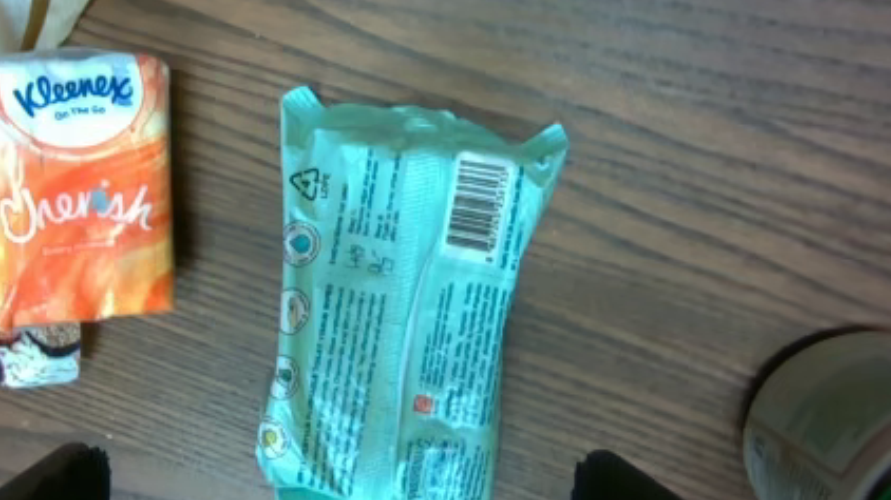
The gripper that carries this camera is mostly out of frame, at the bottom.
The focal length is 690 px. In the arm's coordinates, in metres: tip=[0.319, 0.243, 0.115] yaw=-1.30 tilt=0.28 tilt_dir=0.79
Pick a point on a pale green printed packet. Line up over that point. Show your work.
Pale green printed packet: pixel (419, 195)
Where the gripper would land: (396, 294)
Gap right in the picture: about 0.006 m
Gap up in the picture: about 0.028 m
Picture right, in the arm's axes = (cos(yaw), sin(yaw)) = (cos(-1.30), sin(-1.30)) = (0.267, -0.964)
Picture up, in the arm's axes = (-sin(yaw), cos(yaw)) = (0.964, 0.267)
Move = gap right * picture right + gap up * picture up = 0.006 * (0.267, -0.964) + 0.028 * (0.964, 0.267) = (0.029, 0.002) m
Goal = tip + move = (0.319, 0.243) + (0.029, 0.002) = (0.348, 0.245) m
Distance to move = sqrt(0.029^2 + 0.002^2) = 0.029 m
Lined up before the move (within 0.02 m)? 0.029 >= 0.02, so no
